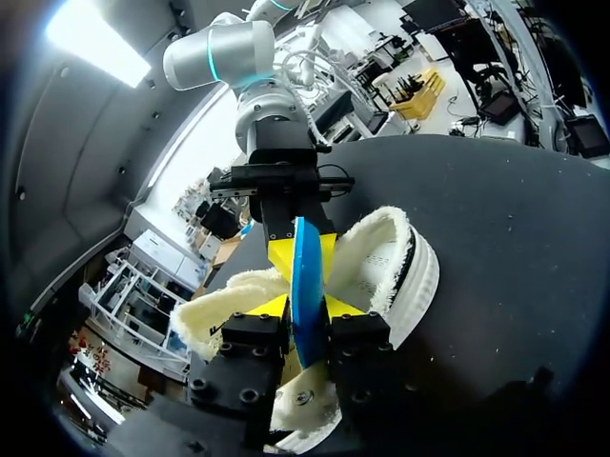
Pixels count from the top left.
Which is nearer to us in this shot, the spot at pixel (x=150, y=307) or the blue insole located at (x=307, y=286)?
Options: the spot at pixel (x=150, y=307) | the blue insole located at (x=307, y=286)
the blue insole located at (x=307, y=286)
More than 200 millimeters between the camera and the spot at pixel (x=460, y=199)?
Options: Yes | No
No
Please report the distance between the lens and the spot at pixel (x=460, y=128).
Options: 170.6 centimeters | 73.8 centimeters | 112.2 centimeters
112.2 centimeters
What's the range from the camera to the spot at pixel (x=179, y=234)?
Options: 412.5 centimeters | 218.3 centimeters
412.5 centimeters
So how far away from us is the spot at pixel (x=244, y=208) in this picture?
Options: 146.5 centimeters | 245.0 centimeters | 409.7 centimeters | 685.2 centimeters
146.5 centimeters
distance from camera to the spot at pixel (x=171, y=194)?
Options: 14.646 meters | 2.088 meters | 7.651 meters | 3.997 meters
3.997 meters
